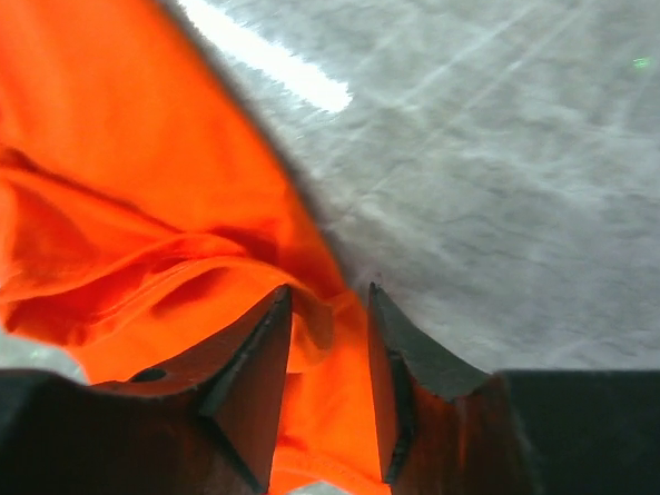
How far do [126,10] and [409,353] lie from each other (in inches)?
5.70

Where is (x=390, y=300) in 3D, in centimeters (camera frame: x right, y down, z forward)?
(1.7, 1.5, 12.6)

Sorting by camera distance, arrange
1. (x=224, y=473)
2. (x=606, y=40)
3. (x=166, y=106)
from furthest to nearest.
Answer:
1. (x=166, y=106)
2. (x=606, y=40)
3. (x=224, y=473)

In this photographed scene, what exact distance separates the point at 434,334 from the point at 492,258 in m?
0.042

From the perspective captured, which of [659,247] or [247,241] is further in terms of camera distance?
[247,241]

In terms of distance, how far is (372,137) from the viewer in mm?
144

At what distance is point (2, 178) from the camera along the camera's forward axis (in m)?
0.204

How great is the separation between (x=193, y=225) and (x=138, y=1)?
82 mm

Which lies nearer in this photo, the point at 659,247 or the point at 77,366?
the point at 659,247

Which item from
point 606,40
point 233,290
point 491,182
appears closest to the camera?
point 606,40

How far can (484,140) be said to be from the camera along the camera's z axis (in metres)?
0.130

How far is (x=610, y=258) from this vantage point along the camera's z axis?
13.2 cm

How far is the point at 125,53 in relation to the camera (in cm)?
15.6

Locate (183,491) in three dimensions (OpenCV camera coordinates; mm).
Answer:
(-22, 36, 66)

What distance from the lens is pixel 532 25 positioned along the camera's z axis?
11.1 cm

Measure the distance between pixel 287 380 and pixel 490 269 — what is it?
94mm

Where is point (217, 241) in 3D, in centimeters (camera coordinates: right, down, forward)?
(-4.5, -0.2, 17.6)

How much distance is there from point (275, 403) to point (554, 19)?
12.7cm

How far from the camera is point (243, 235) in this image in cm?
17.3

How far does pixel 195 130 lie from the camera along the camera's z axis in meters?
0.162

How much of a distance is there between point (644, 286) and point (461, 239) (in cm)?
5.7

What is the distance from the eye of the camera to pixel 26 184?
20.3 centimetres

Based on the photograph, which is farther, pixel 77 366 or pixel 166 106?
pixel 77 366
